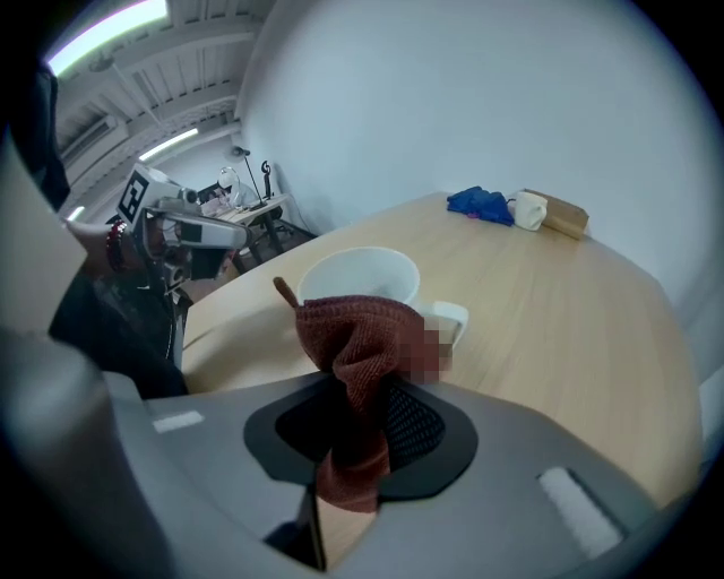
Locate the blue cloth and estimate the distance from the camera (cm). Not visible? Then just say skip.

<480, 204>, 39.6 centimeters

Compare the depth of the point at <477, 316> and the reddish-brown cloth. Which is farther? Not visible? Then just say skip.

The point at <477, 316>, it's more distant.

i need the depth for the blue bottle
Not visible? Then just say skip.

skip

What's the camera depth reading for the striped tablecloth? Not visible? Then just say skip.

skip

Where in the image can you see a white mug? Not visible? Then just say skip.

<359, 278>

